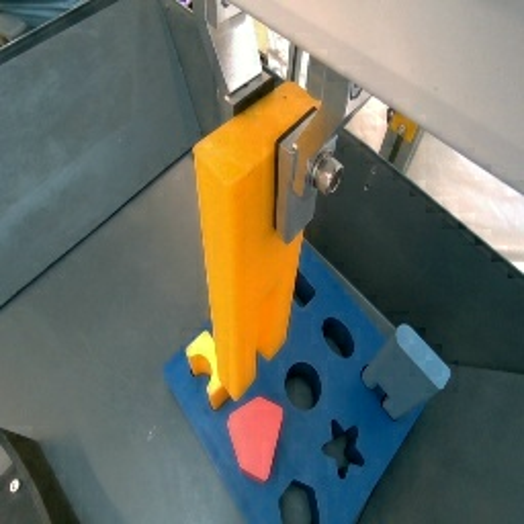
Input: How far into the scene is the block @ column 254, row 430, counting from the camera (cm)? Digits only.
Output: 30.7
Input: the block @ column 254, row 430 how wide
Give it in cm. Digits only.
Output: 4.6
